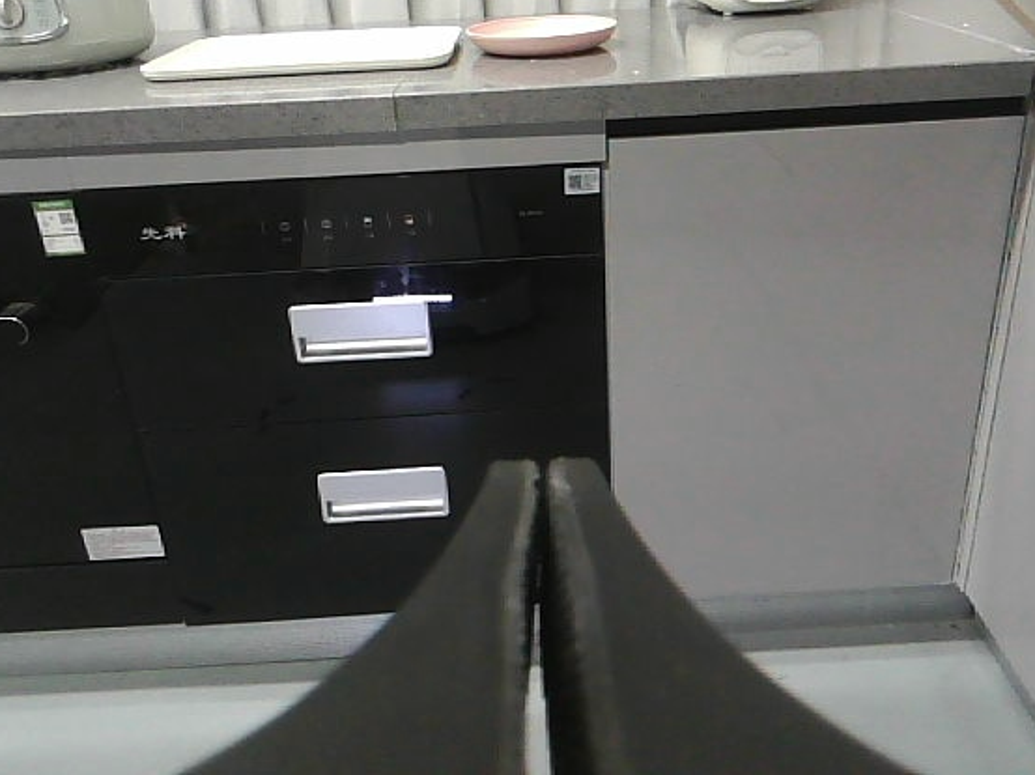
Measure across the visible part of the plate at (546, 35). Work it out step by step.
True size ≈ 17.5 cm
Edges: (471, 39), (611, 32)
Size in the image = √((611 - 471)² + (39 - 32)²) = 140 px
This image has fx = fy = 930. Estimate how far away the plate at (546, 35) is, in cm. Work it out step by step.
Depth = focal length · true size / size in the image = 930 · 17.5 / 140 = 116.2 cm
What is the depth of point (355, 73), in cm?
111.1
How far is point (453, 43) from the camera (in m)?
1.181
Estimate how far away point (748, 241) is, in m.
1.075
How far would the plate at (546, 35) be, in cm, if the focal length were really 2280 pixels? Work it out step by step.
Depth = focal length · true size / size in the image = 2280 · 17.5 / 140 = 285.0 cm
